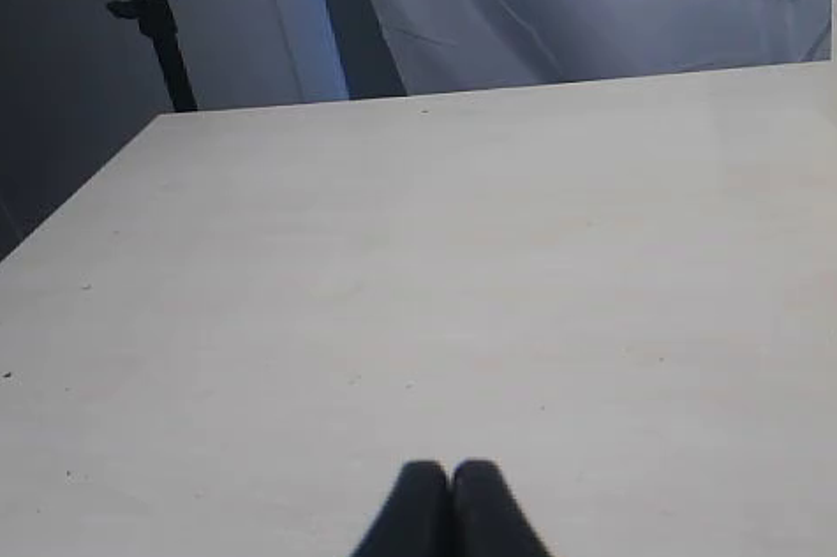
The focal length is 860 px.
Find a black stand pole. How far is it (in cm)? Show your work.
Location: (150, 7)
Edge pixels: (124, 18), (168, 4)
Apparent span = sqrt((168 - 124)^2 + (18 - 4)^2) = 46 px
True span ≈ 4.1 cm
Distance from the camera = focal length * true span / apparent span = 860 * 4.1 / 46 = 76.7 cm
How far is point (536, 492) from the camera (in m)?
0.339
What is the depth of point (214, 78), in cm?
121.3
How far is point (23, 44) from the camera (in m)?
1.077
